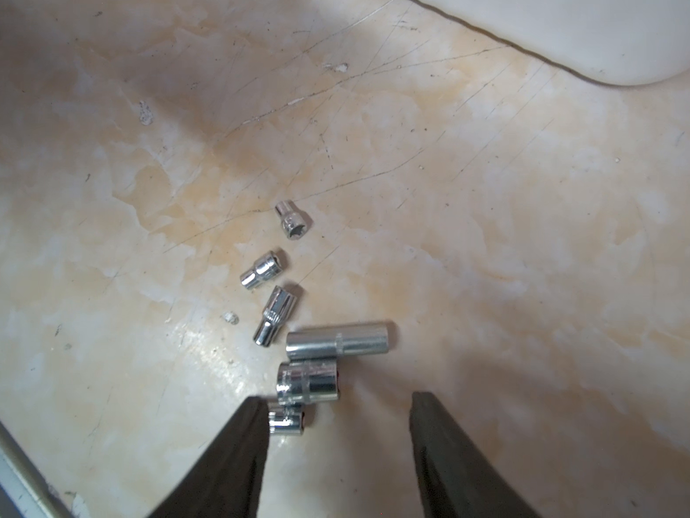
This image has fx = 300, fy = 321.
Input: If the photo were rotated 90 degrees clockwise, which would be further right: the short socket located at (267, 267) or the wide chrome socket located at (308, 379)?
Output: the short socket
Input: If rows were numbered upward starting from the bottom edge, which of the wide chrome socket located at (308, 379) or the short socket located at (267, 267) would be in a higher-numbered row?
Output: the short socket
